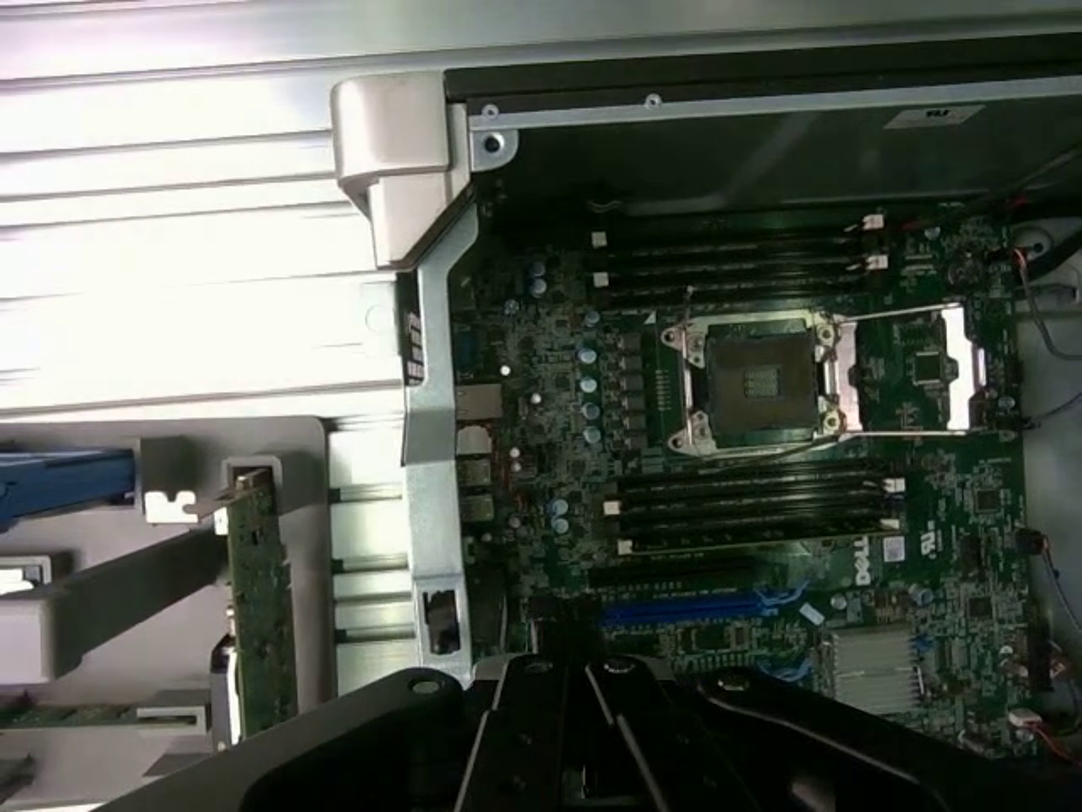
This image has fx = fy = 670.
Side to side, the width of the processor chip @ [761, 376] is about 0.06 m.
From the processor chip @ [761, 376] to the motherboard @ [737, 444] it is 0.04 m.
